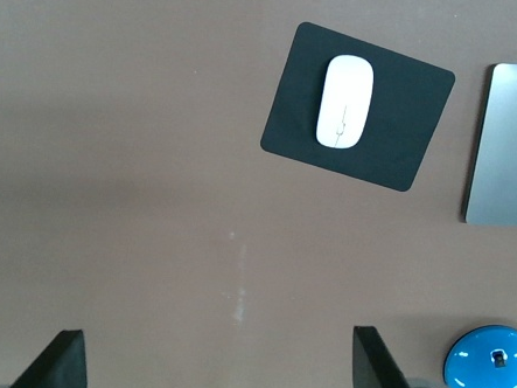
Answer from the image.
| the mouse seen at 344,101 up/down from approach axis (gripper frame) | up: 10.5 centimeters |
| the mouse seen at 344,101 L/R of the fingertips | right |
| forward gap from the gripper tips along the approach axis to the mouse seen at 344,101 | 38.4 centimeters |
